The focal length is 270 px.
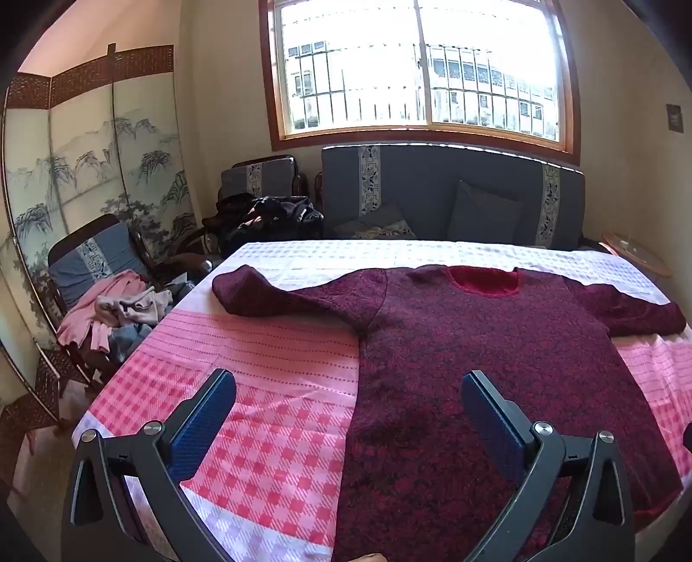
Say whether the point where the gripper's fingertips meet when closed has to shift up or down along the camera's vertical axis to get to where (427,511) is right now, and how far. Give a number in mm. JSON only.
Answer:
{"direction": "down", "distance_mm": 147}

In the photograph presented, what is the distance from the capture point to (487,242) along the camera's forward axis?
1143 millimetres

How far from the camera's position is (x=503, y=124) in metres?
1.22

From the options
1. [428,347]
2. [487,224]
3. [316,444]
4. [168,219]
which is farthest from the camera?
[168,219]

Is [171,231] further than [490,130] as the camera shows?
Yes

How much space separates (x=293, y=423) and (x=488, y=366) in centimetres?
23.9

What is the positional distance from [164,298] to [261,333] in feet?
2.41

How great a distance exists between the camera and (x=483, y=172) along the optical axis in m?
1.09

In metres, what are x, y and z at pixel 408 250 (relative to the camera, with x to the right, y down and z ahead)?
(0.145, -0.100, 0.609)

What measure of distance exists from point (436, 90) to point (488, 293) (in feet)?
4.86

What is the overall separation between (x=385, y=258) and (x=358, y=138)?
110.9 cm

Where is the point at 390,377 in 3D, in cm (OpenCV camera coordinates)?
(4.9, 9.5, 28.5)

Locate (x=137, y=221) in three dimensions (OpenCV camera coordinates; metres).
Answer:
(-1.380, -0.465, 1.299)

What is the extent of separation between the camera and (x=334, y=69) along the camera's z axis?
1297mm

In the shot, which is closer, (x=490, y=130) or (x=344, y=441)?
(x=344, y=441)

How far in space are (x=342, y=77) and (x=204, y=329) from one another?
1.75 m

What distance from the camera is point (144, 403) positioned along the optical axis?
274mm

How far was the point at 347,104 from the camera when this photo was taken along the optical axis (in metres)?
1.44

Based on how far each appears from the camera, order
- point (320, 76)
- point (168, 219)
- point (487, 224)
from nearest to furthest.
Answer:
point (487, 224) < point (320, 76) < point (168, 219)

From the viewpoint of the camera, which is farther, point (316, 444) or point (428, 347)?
point (428, 347)

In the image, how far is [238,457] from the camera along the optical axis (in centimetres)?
22.4

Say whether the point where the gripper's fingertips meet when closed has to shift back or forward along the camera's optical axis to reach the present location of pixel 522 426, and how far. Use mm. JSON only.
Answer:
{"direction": "back", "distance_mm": 67}

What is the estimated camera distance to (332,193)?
1.38 meters

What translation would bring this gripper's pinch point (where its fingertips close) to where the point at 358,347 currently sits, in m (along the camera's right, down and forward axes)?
(0.016, 0.041, 0.230)

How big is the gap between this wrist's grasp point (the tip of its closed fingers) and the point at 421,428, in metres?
0.16

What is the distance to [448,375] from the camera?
0.28m

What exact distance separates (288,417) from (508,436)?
0.837 ft
